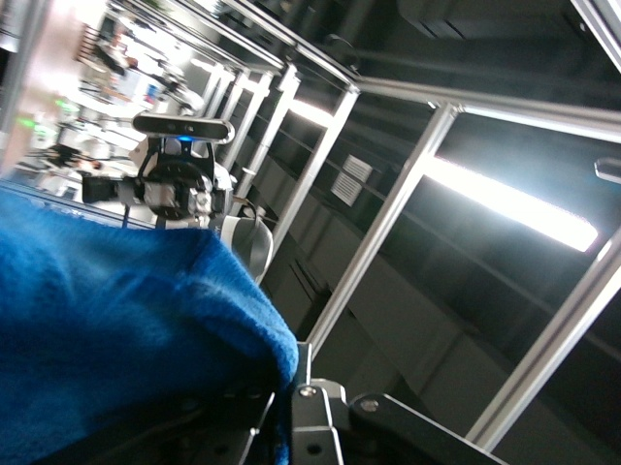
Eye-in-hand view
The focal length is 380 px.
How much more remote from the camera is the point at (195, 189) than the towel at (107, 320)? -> Approximately 0.30 m
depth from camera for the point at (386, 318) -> Approximately 2.85 m
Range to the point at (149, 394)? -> Approximately 0.11 m
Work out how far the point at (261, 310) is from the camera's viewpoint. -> Approximately 0.12 m
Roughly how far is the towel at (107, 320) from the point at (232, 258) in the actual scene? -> Approximately 0.04 m
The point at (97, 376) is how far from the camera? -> Approximately 0.11 m
